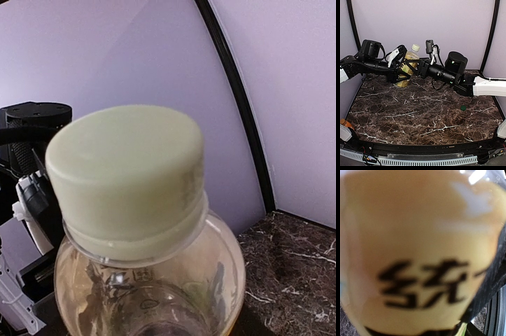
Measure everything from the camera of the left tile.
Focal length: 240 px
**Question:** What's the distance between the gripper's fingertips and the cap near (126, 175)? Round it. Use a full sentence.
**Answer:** From the fingertips, the distance to the cap near (126, 175) comes to 0.06 meters.

